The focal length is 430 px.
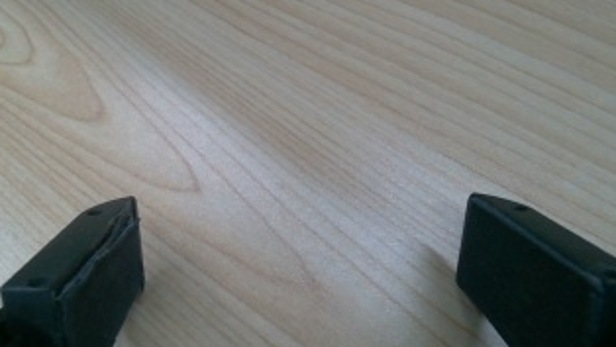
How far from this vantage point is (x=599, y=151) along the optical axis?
0.13m

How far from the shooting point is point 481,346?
0.10 meters

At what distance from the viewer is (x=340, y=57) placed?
145mm

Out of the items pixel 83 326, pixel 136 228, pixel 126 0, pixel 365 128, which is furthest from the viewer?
pixel 126 0

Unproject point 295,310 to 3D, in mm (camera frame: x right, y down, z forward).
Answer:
(-3, 32, 100)

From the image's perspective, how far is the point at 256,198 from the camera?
114 mm

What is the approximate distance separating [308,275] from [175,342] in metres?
0.04

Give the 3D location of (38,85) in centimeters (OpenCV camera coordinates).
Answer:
(-8.6, -2.8, 12.8)

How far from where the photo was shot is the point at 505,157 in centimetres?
12.9

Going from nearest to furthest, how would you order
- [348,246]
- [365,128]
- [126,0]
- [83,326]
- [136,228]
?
[83,326]
[136,228]
[348,246]
[365,128]
[126,0]

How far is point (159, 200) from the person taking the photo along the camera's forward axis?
111mm

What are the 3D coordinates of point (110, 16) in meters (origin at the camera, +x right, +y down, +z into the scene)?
(-0.070, -0.056, 0.147)

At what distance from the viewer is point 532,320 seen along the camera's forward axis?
2.86 inches

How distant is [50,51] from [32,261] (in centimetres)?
10.4

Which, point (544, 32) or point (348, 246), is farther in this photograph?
point (544, 32)

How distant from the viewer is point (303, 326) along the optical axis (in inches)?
3.86

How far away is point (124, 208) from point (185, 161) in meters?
0.04

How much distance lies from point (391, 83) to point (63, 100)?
0.10 m

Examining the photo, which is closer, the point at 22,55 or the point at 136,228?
the point at 136,228

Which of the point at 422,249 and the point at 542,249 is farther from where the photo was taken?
the point at 422,249

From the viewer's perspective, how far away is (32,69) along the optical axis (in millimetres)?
132

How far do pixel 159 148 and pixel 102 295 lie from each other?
0.06 m

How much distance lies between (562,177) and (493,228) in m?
0.06
